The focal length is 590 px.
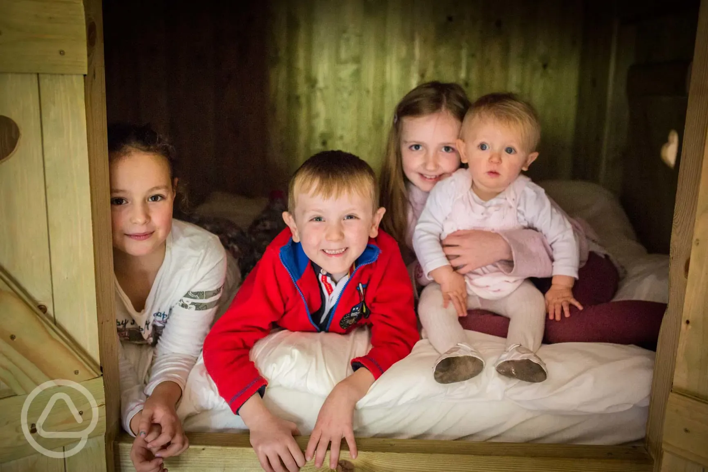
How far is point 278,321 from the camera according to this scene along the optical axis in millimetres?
1347

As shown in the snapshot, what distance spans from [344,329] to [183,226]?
442 millimetres

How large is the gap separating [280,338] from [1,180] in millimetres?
615

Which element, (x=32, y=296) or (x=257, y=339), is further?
(x=257, y=339)

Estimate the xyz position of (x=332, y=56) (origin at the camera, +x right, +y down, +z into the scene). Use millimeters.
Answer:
(-83, -681, 2252)

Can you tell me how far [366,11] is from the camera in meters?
2.21

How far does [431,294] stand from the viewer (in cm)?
144

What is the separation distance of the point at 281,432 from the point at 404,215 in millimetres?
729

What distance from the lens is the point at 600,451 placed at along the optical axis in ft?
3.90

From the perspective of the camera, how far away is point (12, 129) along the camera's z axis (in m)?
0.94

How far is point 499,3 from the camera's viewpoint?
227 centimetres

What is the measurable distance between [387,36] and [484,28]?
0.38 m

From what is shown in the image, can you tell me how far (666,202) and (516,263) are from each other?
913mm

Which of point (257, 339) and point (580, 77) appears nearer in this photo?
point (257, 339)

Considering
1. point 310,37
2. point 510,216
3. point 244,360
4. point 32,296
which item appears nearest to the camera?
point 32,296

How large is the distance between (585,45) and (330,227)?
162 cm

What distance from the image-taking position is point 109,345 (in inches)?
43.9

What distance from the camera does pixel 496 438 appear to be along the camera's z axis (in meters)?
1.24

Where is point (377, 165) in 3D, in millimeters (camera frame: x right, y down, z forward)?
(94, -281, 2373)

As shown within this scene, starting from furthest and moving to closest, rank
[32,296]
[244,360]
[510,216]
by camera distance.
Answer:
[510,216] > [244,360] > [32,296]

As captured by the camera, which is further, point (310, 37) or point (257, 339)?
point (310, 37)

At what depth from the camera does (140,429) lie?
43.9 inches

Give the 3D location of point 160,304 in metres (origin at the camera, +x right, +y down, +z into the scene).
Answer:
(-0.43, 0.15, 1.31)
